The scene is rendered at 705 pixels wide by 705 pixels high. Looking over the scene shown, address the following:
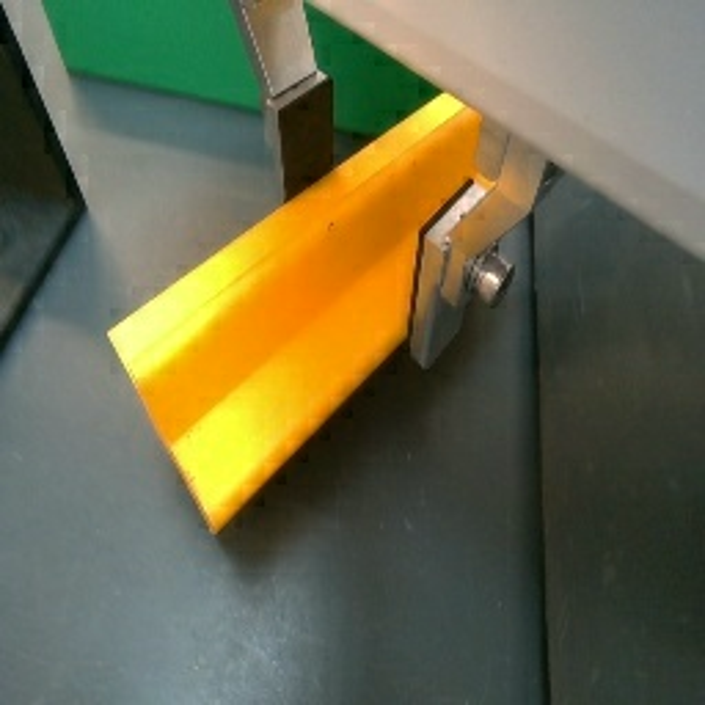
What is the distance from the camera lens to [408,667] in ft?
0.42

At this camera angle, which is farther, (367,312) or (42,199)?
(42,199)

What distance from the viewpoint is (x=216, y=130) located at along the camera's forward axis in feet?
0.76

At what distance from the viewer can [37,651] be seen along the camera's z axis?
0.408ft

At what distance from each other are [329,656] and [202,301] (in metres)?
0.09

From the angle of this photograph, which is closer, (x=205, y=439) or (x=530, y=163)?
(x=530, y=163)

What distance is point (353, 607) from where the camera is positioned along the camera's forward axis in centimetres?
13.4

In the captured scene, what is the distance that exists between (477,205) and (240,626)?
11.5 centimetres

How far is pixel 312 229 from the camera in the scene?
0.462 ft

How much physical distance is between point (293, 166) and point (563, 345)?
4.47 inches

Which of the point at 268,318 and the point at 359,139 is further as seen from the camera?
the point at 359,139

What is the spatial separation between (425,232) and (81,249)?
0.518 ft

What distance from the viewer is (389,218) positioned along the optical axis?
15.9 centimetres

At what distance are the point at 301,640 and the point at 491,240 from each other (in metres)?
0.10

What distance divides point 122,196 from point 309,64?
0.11 metres

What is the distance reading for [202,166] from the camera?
0.22 metres

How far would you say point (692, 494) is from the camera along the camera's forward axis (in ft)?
0.38

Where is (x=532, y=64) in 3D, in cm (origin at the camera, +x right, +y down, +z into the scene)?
(2.7, -3.1, 6.1)

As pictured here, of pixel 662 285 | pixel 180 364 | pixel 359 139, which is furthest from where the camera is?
pixel 359 139

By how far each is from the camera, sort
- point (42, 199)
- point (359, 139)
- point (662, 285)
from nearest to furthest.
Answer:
point (662, 285) → point (42, 199) → point (359, 139)

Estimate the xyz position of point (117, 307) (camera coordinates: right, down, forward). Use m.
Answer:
(-0.095, -0.014, 0.178)

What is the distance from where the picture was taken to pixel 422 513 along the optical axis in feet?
0.48

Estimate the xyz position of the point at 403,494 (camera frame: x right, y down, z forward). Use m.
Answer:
(0.021, 0.037, 0.150)
